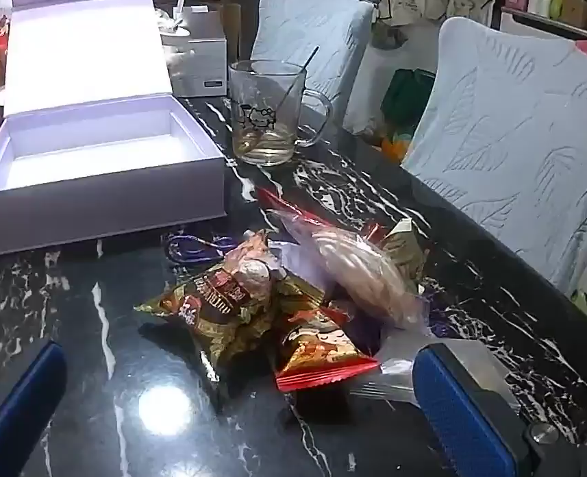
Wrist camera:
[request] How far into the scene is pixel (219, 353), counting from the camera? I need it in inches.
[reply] 8.1 inches
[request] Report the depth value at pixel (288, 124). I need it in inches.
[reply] 17.7 inches
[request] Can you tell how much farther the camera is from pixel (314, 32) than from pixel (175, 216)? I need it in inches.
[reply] 21.2 inches
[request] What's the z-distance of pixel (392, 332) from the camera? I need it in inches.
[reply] 9.4 inches
